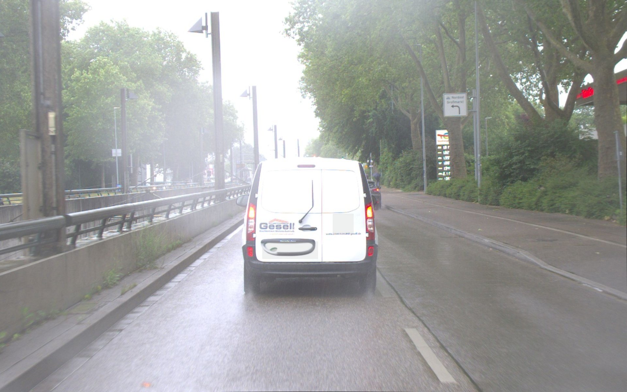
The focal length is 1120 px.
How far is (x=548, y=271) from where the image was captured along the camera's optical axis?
59.9 feet

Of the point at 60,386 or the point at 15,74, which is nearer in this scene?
the point at 60,386

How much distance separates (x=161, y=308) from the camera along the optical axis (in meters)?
13.3

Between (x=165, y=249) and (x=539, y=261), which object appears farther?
(x=539, y=261)

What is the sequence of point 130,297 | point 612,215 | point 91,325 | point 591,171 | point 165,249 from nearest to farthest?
1. point 91,325
2. point 130,297
3. point 165,249
4. point 612,215
5. point 591,171

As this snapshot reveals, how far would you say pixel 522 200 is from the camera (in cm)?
4238

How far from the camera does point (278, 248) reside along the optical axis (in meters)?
13.7

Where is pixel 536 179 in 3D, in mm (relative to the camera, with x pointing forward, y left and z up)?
(45675, -9178, 505)

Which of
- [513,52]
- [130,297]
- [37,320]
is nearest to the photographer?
[37,320]

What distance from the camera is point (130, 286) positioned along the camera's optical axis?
15.0 metres

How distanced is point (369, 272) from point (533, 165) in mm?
32635

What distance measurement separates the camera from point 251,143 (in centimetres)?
1356

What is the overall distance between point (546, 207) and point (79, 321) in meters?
29.6

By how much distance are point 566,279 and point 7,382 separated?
1083 cm

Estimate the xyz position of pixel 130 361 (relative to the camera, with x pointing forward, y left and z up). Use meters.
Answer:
(9.54, 1.54, -1.43)

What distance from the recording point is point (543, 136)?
46.4m

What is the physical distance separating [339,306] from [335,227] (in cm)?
96

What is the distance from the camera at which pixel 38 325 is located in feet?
33.3

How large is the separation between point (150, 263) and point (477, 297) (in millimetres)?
5471

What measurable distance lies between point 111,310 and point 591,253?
10896 millimetres

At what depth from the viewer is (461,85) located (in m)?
70.7

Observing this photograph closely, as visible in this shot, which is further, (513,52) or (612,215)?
(513,52)

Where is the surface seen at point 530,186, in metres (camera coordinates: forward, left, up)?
(42.42, -8.29, 0.20)
